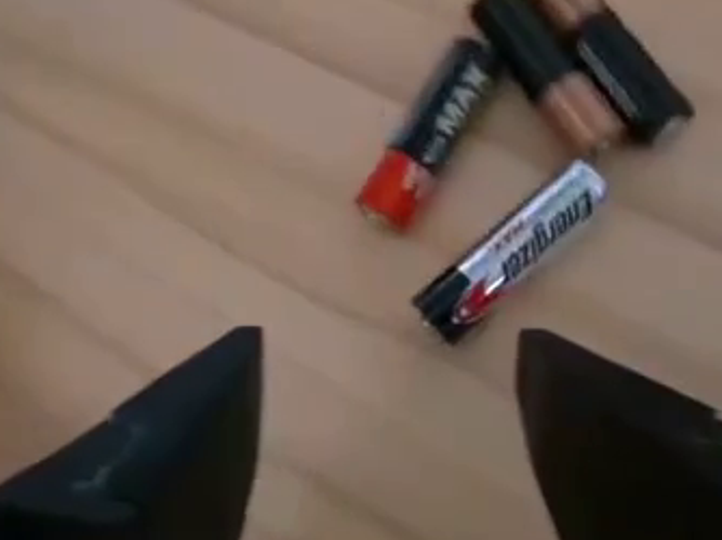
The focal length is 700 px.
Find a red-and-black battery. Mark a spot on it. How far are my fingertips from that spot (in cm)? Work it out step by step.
Where the fingertips would meet: pixel (389, 355), depth ≈ 10.9 cm
Red-and-black battery: pixel (398, 184), depth ≈ 16.4 cm
Forward = object depth - fingertip depth = 16.4 - 10.9 = 5.5 cm
Right of the fingertips ≈ 0.7 cm
Down from the fingertips ≈ -3.0 cm
Total distance = √(forward² + right² + down²) = √(5.5² + 0.7² + (-3.0)²) = 6.3 cm
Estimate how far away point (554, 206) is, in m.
0.15
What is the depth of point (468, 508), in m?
0.15
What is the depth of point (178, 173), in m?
0.20
